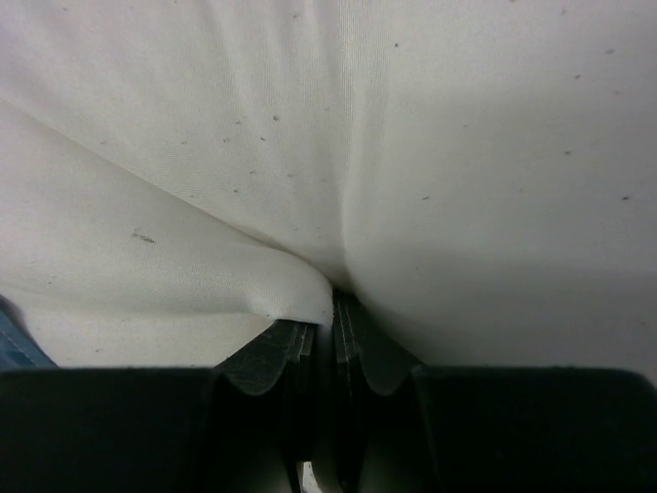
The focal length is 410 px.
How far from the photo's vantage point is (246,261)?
0.127 meters

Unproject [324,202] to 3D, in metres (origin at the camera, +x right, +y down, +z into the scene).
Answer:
(0.000, -0.012, 0.119)

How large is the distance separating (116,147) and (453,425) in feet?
0.441

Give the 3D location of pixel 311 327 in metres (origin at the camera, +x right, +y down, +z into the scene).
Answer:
(-0.004, 0.021, 0.106)

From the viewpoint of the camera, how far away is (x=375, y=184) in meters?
0.111

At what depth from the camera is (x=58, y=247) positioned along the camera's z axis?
136mm

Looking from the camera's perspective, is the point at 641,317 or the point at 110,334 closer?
the point at 641,317

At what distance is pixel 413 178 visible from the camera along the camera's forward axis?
0.106m

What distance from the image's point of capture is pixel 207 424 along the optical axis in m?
0.031

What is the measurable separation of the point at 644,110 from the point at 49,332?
0.202 meters

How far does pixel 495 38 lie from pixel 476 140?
0.022 metres

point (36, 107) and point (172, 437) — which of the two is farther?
point (36, 107)

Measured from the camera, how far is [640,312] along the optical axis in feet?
0.319

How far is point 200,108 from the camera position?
4.58 inches

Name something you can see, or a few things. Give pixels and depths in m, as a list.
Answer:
- white pillow (462,154): 0.098 m

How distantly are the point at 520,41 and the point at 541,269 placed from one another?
54 mm

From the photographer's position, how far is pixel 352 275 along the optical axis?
5.02 inches
